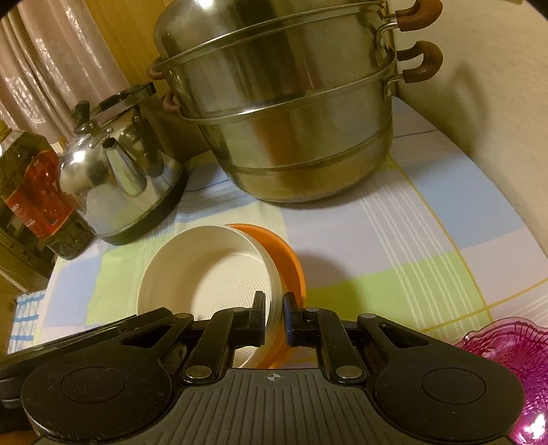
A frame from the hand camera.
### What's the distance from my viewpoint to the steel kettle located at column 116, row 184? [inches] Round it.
The camera is 13 inches from the steel kettle located at column 116, row 184.

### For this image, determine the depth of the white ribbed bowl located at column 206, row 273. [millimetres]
Its depth is about 199 millimetres.

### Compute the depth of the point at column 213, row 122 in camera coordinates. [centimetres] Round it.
24 centimetres.

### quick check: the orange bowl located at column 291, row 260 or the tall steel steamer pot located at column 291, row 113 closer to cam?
The orange bowl sits closer.

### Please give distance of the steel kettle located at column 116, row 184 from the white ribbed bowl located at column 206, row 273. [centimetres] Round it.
Close to 25 centimetres.

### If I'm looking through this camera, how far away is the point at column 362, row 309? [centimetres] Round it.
Approximately 22 centimetres.

